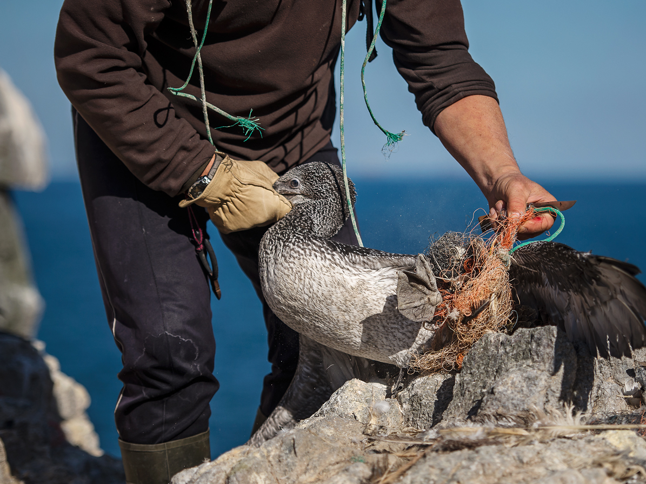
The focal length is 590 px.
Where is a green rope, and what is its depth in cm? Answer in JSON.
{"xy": [550, 237], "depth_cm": 93.6}
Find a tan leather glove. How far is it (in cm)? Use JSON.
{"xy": [241, 196], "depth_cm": 106.7}
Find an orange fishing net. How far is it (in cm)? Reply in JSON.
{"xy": [471, 294], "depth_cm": 95.6}
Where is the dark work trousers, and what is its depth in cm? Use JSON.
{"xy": [166, 297], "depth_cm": 105.8}
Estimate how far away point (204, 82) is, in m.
1.078
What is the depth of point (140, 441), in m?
1.061
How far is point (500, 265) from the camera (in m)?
0.929
